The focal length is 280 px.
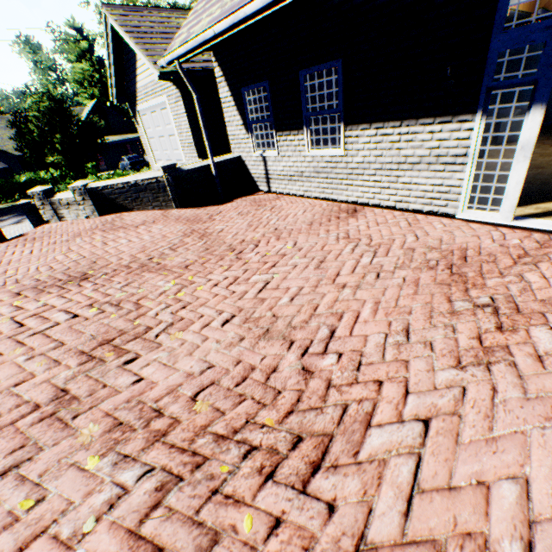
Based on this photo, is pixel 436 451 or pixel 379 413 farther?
pixel 379 413

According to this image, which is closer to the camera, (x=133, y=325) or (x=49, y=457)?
(x=49, y=457)

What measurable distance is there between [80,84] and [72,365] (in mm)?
80937

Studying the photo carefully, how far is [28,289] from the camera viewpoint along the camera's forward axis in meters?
4.18

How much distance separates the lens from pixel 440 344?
8.11 feet

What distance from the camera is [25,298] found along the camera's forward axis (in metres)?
3.95

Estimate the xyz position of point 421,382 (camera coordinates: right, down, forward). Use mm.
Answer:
(1144, 838, 2172)

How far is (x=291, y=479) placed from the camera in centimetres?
171

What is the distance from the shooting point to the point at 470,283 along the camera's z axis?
125 inches

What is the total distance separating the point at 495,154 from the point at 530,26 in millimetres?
5536

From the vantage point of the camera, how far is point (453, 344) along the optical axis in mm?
2453

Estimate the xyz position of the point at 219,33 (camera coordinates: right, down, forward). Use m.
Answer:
(-1.00, -4.28, 4.87)

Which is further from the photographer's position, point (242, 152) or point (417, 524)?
point (242, 152)

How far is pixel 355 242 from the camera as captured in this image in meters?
4.45

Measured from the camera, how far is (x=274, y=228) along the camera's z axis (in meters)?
5.47

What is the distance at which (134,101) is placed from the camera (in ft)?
39.0

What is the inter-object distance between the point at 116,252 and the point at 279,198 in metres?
4.09

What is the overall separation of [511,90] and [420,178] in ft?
33.1

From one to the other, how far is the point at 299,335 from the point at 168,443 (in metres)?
1.42

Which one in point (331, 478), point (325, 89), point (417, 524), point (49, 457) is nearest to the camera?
point (417, 524)

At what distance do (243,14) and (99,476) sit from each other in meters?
5.98

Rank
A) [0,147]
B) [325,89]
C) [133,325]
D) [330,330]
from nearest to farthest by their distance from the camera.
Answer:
[330,330]
[133,325]
[325,89]
[0,147]

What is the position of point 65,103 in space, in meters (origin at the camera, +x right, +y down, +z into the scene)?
(-11.84, -9.71, 15.49)
